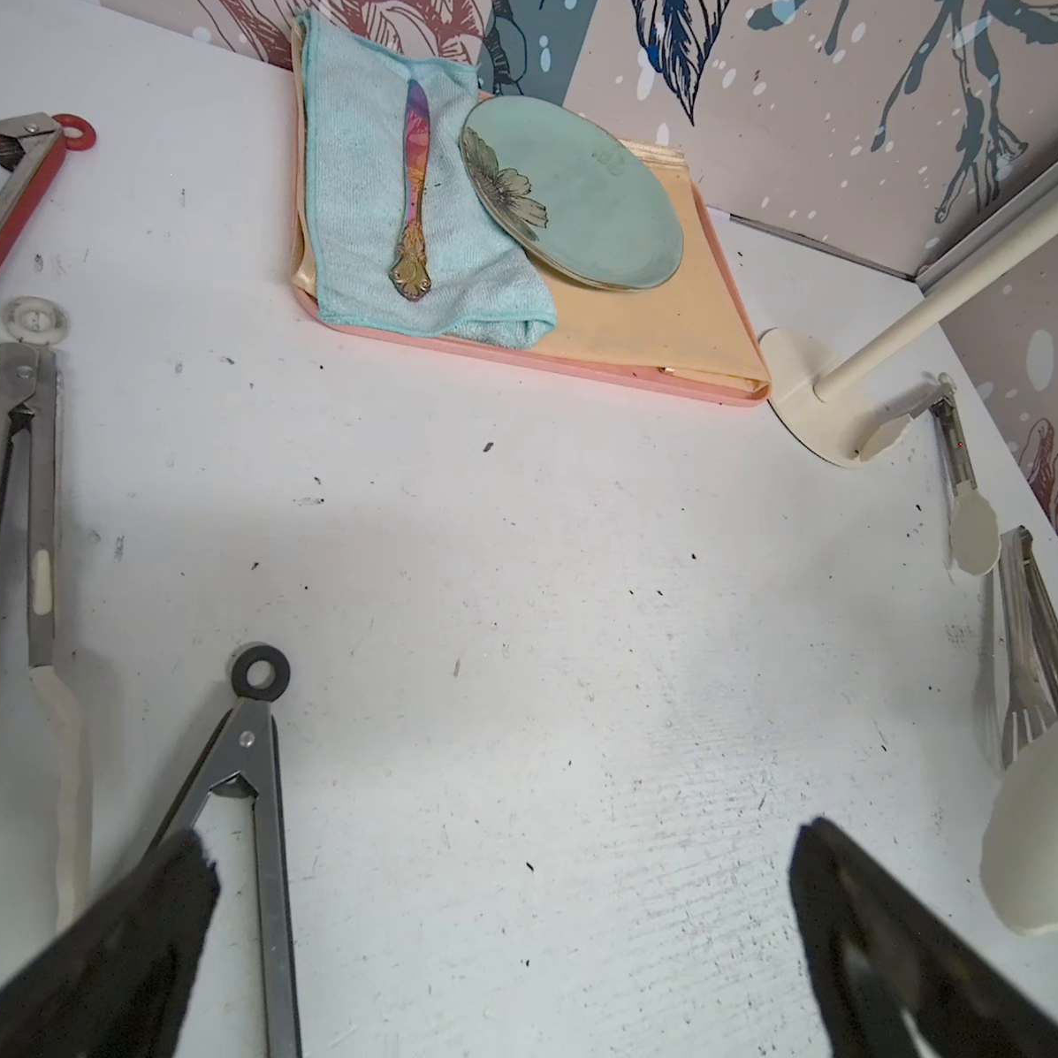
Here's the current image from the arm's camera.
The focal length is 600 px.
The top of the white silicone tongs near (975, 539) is 3 cm above the table.
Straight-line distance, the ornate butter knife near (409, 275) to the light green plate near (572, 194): 20 cm.
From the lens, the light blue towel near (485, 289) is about 37 cm away.
